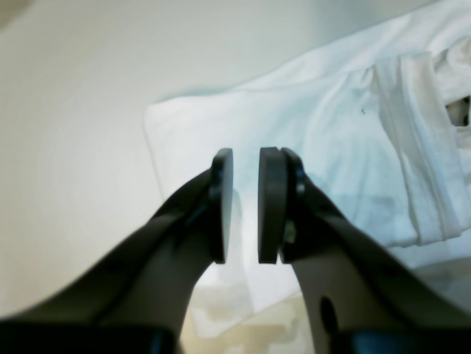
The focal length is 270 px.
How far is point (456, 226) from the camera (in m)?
0.199
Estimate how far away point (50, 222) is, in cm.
20.4
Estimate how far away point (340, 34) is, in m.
0.232
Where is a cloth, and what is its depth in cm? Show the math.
Pixel: (390, 172)
Endpoints: (342, 39), (410, 266)
Span in the image = sqrt((410 - 342)**2 + (266 - 39)**2) = 237 px
Actual span ~ 19.7 cm
Depth = focal length * actual span / span in the image = 270 * 19.7 / 237 = 22.4 cm
